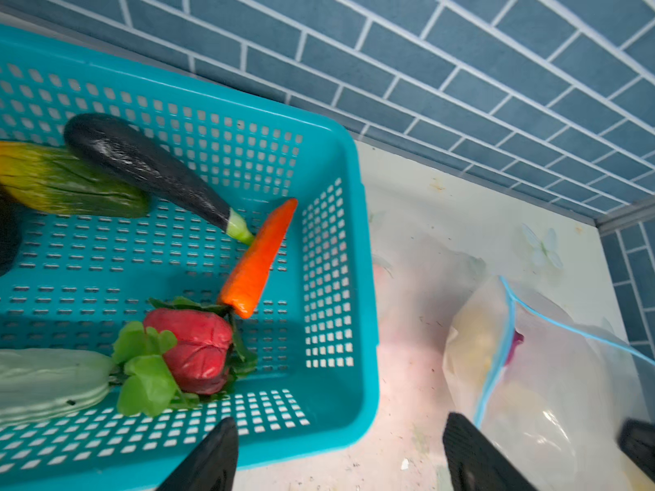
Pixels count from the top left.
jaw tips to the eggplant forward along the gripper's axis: 0.176 m
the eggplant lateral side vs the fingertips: Left
